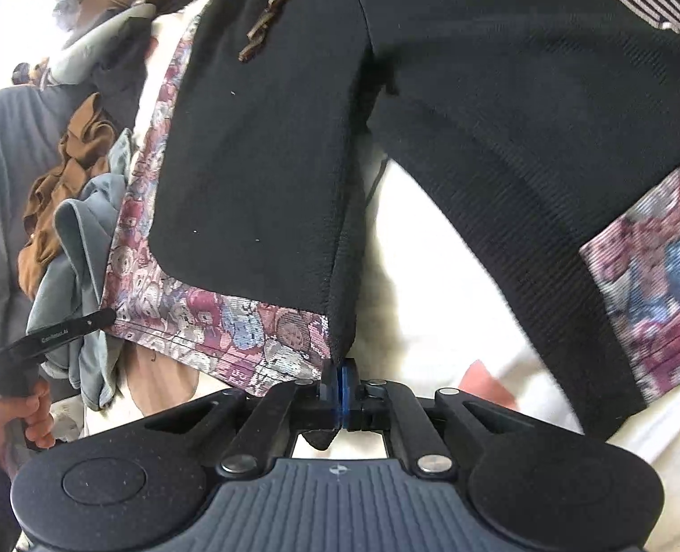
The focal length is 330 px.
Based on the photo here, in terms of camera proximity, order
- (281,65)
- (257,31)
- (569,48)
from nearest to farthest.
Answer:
1. (569,48)
2. (281,65)
3. (257,31)

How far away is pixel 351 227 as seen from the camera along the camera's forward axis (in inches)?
6.65

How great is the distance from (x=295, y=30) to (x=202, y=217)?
0.594 feet

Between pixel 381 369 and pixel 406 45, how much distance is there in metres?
0.182

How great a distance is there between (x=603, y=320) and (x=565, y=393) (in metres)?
0.033

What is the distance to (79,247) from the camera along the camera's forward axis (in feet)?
1.220

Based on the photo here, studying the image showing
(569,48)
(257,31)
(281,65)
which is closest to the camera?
(569,48)

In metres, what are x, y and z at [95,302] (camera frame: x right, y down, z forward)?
(-0.354, 0.035, 0.389)

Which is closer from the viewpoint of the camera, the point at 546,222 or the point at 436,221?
the point at 546,222

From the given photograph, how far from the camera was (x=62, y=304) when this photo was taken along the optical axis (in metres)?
0.361

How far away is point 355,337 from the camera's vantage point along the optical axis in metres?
0.171

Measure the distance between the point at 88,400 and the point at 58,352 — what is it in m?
0.093

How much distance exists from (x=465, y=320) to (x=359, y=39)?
0.185 m

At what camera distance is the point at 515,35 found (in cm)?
12.1

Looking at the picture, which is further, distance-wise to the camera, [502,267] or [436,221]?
[436,221]

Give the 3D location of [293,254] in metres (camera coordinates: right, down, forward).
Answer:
(-0.027, -0.013, 0.191)

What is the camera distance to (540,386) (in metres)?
0.114

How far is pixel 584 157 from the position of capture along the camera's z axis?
0.342ft

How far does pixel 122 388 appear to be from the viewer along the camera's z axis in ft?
1.205

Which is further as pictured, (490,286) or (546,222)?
(490,286)

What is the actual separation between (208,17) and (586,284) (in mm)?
457

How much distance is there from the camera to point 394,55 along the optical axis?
166 millimetres

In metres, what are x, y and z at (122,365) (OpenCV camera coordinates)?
(-0.287, 0.116, 0.363)
